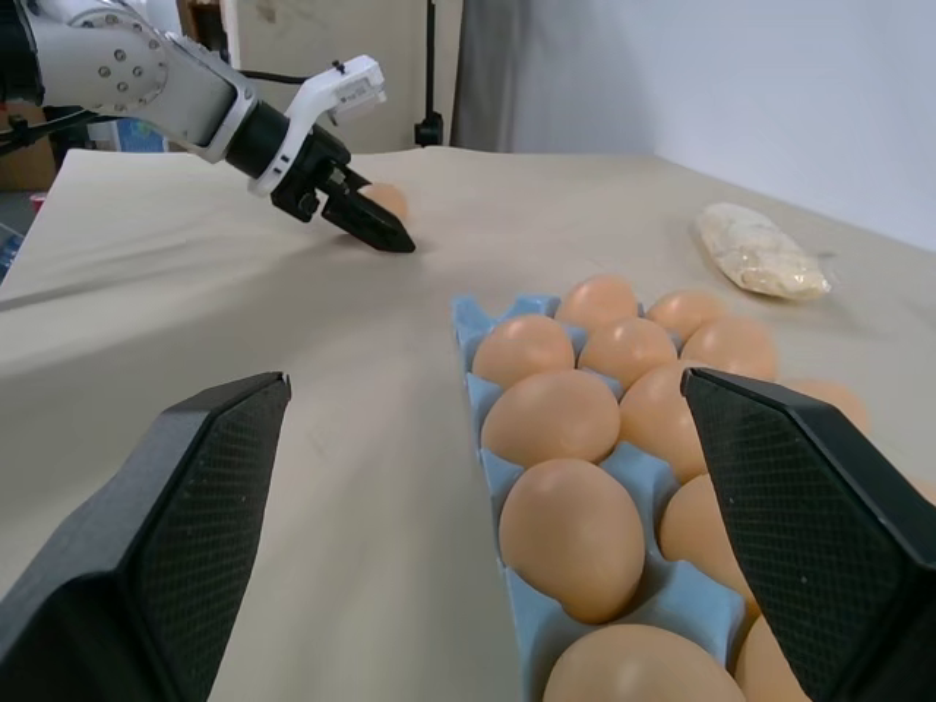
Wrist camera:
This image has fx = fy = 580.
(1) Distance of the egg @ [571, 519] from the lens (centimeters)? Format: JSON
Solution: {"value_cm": 16.1}
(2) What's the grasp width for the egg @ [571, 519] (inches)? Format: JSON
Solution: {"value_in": 1.7}
